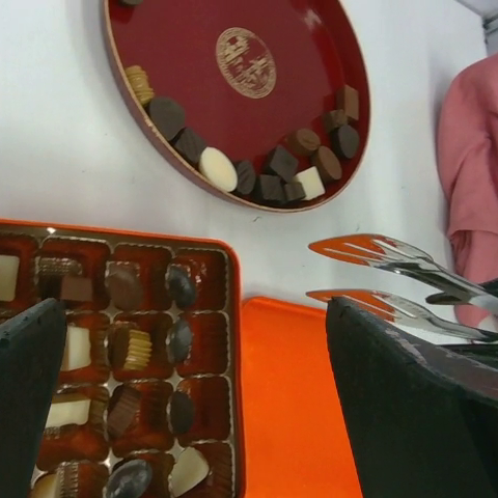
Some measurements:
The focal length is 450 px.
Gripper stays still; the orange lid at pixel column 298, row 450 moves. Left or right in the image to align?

Left.

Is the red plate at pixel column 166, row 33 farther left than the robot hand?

Yes.

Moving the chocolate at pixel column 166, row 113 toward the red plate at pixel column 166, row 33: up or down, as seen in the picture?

Up.

